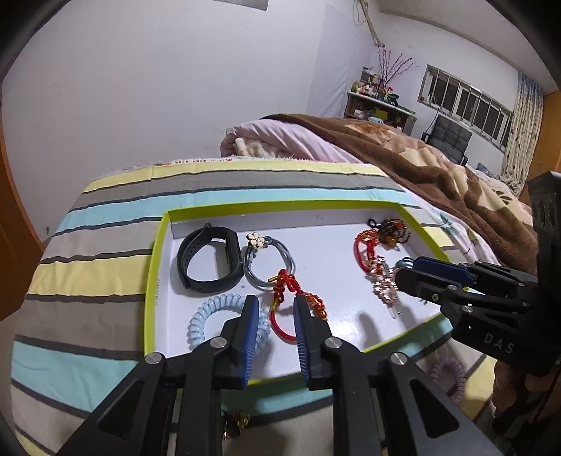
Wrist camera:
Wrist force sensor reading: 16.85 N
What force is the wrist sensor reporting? 16.85 N
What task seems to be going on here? Sorting or picking up bands and small accessories
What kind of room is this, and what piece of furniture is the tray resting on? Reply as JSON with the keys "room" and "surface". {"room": "bedroom", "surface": "bed"}
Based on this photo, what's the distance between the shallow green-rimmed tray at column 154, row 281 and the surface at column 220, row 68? 130.0 centimetres.
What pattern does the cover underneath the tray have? It has wide stripes in yellow, grey and light blue, with thin dark stripes between them.
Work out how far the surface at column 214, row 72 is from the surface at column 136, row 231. 119.3 centimetres.
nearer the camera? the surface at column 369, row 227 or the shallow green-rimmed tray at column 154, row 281 The shallow green-rimmed tray at column 154, row 281.
